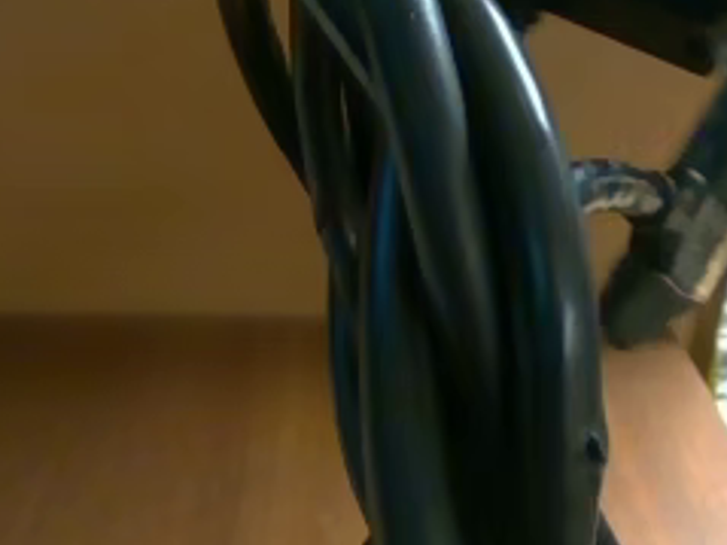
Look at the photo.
[INFO] the spot at (524,217) distance from viewpoint: 6 centimeters
[INFO] the spot at (436,28) distance from viewpoint: 7 centimeters
[INFO] the spot at (150,184) distance from viewpoint: 87 centimeters
[INFO] the spot at (244,439) distance from viewpoint: 77 centimeters
[INFO] the spot at (4,263) distance from viewpoint: 91 centimeters
[INFO] the spot at (71,25) distance from viewpoint: 81 centimeters
